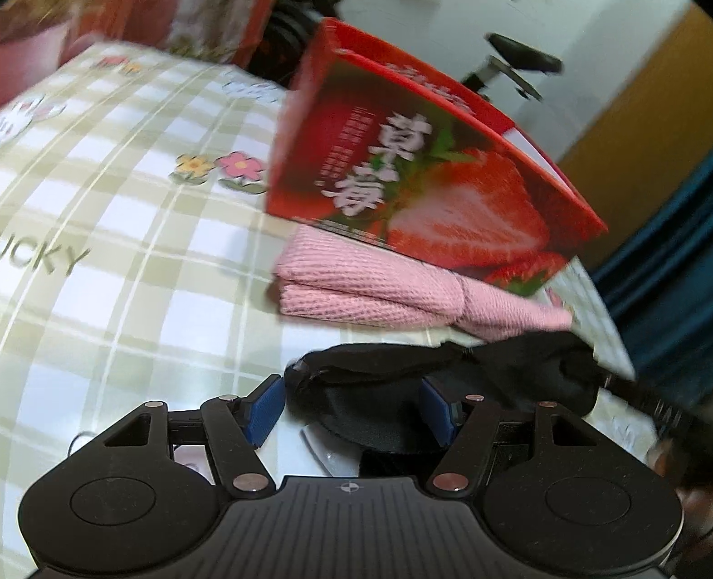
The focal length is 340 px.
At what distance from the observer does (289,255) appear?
184 millimetres

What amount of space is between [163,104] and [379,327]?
30.4 cm

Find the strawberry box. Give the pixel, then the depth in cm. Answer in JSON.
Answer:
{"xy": [425, 177], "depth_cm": 22.4}

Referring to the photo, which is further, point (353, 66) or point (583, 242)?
point (583, 242)

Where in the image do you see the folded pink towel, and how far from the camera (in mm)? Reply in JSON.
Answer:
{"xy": [379, 295], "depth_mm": 207}

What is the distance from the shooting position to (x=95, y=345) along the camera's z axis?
127 mm

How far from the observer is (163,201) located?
19.9 centimetres

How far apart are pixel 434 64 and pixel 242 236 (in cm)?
120.9

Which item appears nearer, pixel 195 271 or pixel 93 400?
pixel 93 400

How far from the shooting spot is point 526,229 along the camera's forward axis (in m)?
0.269

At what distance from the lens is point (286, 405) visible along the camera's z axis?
157 mm

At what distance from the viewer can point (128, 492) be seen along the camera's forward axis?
0.152 feet

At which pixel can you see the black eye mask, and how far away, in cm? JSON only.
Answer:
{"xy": [379, 403], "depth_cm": 15.4}

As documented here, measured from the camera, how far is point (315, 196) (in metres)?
0.230

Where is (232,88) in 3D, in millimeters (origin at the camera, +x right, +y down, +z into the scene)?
(-152, -252, 348)

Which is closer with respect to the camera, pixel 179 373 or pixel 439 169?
pixel 179 373

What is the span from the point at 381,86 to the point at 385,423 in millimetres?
180

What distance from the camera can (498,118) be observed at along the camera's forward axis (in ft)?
1.321

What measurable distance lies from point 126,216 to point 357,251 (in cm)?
15.3

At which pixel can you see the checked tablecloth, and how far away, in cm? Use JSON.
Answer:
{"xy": [107, 231], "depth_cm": 16.4}

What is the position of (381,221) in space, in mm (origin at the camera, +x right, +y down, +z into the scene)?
(19, -52, 254)
